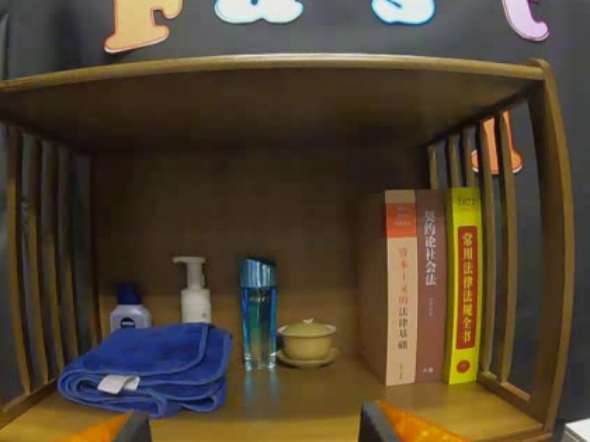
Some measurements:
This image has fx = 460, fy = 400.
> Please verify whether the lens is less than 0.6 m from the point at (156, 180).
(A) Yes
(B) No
(B) No
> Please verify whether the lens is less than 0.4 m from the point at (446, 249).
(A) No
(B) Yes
(A) No
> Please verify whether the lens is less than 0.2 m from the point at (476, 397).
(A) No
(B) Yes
(A) No
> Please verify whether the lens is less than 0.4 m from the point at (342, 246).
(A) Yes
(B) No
(B) No
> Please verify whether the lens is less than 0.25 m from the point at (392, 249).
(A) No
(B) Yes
(A) No
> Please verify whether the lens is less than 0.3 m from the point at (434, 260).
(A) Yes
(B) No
(B) No
